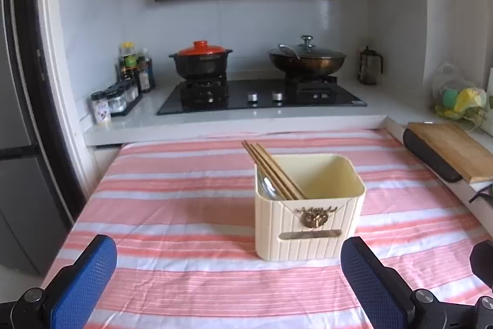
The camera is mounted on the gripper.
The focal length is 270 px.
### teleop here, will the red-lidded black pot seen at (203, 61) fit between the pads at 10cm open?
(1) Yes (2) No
(2)

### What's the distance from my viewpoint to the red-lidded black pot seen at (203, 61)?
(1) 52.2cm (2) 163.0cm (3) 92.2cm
(3)

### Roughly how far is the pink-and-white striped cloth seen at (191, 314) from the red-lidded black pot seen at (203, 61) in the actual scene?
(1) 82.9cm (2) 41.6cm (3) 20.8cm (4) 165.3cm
(1)

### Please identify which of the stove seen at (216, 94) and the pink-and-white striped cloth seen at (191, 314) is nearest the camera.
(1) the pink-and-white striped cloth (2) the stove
(1)

